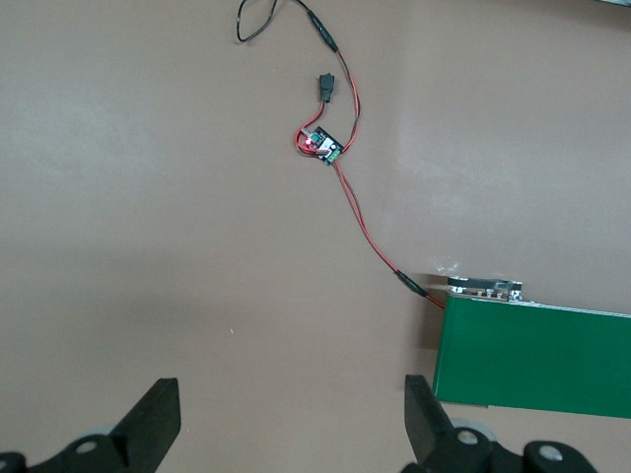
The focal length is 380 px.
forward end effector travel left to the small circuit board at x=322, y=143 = 0.404 m
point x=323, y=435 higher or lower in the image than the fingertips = lower
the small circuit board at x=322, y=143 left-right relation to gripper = right
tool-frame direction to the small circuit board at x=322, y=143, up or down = up
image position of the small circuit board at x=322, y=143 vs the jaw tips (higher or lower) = higher
